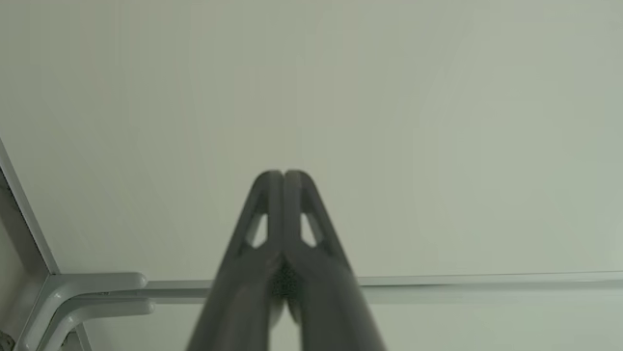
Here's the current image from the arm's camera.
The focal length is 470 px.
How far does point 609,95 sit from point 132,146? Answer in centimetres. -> Roughly 72.0 cm
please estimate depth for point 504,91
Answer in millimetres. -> Roughly 683 mm
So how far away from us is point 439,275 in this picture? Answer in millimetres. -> Roughly 912 mm
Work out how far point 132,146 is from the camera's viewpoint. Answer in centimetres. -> Roughly 72.7 cm
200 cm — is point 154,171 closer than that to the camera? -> Yep
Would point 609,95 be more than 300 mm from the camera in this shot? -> Yep
